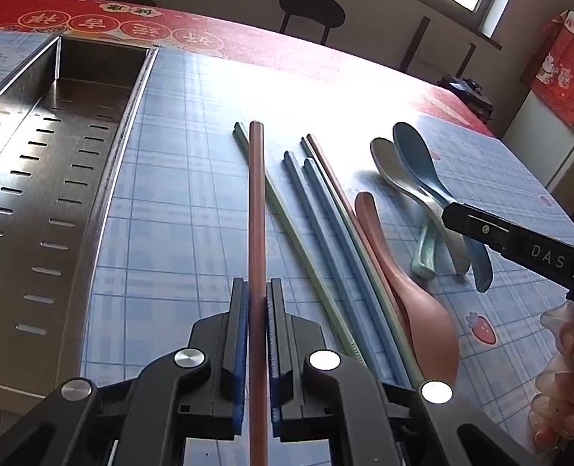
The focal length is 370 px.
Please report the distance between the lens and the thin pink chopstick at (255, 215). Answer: About 136 millimeters.
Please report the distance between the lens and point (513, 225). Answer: About 162 millimeters.
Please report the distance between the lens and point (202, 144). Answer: About 259 millimeters.
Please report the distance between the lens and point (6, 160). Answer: About 173 millimeters.
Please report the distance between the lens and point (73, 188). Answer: About 183 millimeters.
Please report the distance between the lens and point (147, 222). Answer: About 189 millimeters.
